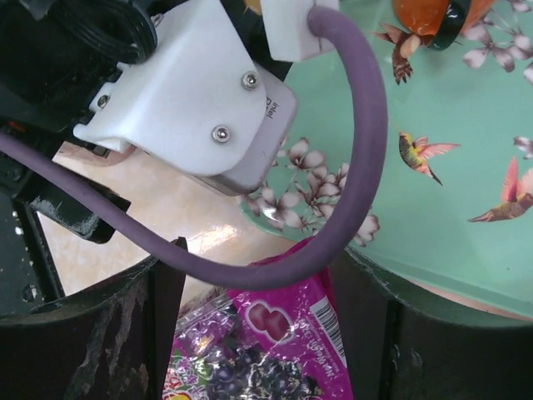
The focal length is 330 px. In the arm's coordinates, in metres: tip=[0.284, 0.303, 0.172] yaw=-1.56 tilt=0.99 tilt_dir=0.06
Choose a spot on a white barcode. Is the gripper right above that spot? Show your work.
White barcode: at (322, 310)
Going straight down, the gripper lands at: (274, 244)
Gap right in the picture ≈ 0.038 m
Gap up in the picture ≈ -0.046 m
Picture right, in the arm's axes = (cos(yaw), sin(yaw)) = (cos(-1.56), sin(-1.56)) = (0.011, -1.000)
Picture up, in the arm's axes = (-sin(yaw), cos(yaw)) = (1.000, 0.011)
Move = gap right × picture right + gap up × picture up = 0.038 × (0.011, -1.000) + (-0.046) × (1.000, 0.011) = (-0.046, -0.039) m
Target = tip + move = (0.284, 0.303) + (-0.046, -0.039) = (0.238, 0.264) m
Length of the move = √((-0.046)² + (-0.039)²) = 0.060 m
Lined up (within 0.02 m)? 0.060 ≥ 0.02, so no
